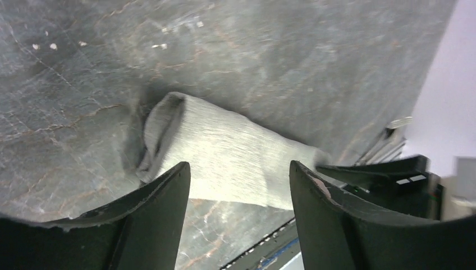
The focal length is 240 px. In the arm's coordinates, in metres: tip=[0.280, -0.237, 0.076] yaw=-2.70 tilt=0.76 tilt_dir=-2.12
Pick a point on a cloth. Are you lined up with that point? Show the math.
Cloth: at (238, 154)
Where the gripper would land if lowered straight down: (201, 138)
Gap right in the image ≈ 0.038 m
Gap up in the image ≈ -0.031 m
Image right, in the arm's axes = (cos(yaw), sin(yaw)) = (cos(-2.70), sin(-2.70)) = (-0.904, -0.427)
Image up, in the arm's axes = (-sin(yaw), cos(yaw)) = (0.427, -0.904)
Move = gap right × image right + gap up × image up = 0.038 × (-0.904, -0.427) + (-0.031) × (0.427, -0.904) = (-0.048, 0.012) m
Target = tip + move = (0.280, -0.237) + (-0.048, 0.012) = (0.232, -0.225) m
Distance to move = √((-0.048)² + 0.012²) = 0.049 m
Lined up (within 0.02 m)? 0.049 ≥ 0.02, so no
